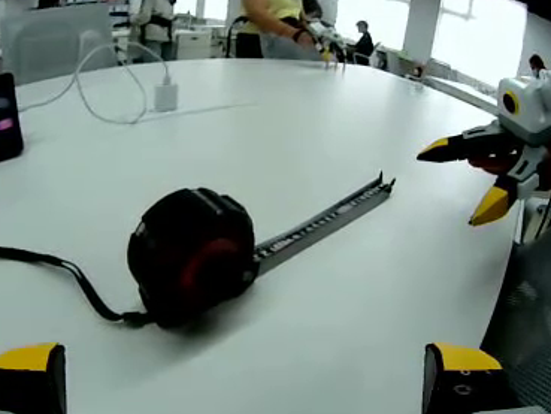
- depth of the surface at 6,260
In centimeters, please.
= 21.4
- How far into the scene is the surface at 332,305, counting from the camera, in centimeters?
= 25.1
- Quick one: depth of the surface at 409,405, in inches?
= 7.0
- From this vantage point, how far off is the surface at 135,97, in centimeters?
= 65.5
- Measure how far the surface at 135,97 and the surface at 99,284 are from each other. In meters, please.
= 0.563
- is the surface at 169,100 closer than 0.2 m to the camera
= no
